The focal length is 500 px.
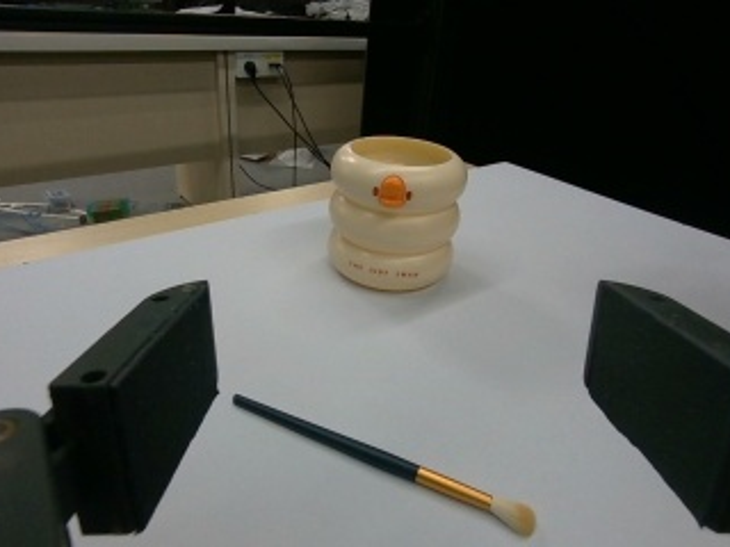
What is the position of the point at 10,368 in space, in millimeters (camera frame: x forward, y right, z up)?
(277, -200, -54)

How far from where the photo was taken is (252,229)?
18.32 inches

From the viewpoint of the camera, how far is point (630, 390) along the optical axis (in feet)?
0.292

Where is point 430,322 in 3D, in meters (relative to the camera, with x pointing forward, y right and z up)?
(0.355, 0.047, -0.035)

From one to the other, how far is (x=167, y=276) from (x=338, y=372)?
6.56 inches

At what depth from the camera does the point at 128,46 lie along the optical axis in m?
1.354

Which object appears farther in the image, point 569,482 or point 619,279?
point 619,279

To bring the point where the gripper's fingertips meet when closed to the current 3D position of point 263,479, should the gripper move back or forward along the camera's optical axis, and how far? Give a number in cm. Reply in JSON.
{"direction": "forward", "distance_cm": 11.7}

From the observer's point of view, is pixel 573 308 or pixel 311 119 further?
pixel 311 119

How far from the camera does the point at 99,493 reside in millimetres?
67

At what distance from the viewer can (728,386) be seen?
0.227 feet

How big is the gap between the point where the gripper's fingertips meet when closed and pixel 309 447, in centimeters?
16.1

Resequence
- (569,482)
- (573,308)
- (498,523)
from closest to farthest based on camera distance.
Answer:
(498,523), (569,482), (573,308)

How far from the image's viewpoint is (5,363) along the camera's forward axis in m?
0.279

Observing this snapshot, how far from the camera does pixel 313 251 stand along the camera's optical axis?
435mm

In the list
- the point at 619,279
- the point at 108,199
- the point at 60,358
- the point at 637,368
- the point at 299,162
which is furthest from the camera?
the point at 299,162

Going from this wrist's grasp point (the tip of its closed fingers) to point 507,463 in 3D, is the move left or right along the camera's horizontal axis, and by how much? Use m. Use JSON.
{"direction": "right", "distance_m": 0.063}

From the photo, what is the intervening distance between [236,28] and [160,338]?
120.9 cm

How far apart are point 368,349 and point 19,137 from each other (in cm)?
147.1

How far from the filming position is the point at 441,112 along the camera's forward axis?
1.360m

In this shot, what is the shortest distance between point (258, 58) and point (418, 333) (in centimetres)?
152.5

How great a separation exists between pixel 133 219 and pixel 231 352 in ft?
0.943

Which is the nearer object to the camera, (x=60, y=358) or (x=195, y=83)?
(x=60, y=358)

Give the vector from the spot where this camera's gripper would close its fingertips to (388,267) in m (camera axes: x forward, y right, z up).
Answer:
(0.254, 0.009, 0.012)

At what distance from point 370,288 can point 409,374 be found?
0.334ft

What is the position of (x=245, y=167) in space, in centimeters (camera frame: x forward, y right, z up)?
(256.0, -61.9, 54.9)

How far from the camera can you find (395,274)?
0.369 meters
